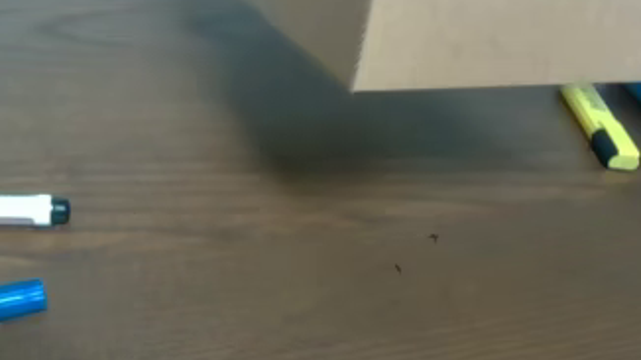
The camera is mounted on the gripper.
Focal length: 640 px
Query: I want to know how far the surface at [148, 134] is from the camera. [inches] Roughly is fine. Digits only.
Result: 16
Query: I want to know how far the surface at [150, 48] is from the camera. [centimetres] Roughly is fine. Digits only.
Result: 49
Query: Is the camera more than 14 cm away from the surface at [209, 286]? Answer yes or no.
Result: yes
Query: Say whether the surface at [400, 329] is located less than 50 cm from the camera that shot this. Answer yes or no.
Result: yes
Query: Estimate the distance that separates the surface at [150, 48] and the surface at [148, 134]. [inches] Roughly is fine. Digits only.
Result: 5
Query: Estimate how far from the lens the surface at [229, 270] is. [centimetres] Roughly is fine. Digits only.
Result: 32
